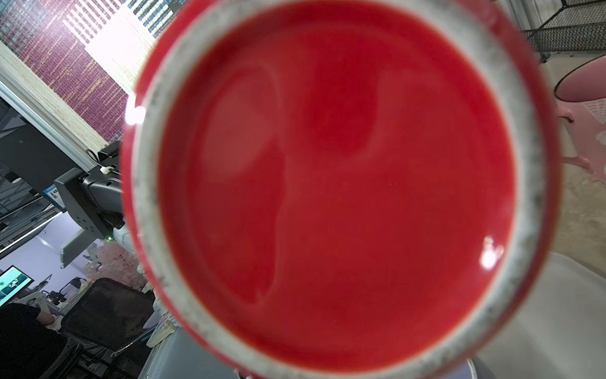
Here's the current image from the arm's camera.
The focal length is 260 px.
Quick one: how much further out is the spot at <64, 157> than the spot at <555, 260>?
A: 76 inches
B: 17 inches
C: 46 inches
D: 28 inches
B
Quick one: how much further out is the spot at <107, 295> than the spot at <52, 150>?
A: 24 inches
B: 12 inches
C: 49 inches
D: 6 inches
C
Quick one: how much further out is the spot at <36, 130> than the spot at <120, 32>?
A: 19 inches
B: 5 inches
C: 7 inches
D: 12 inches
B
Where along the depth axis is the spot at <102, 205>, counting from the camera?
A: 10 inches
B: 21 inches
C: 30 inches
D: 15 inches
D
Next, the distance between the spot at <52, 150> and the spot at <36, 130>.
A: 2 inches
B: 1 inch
A
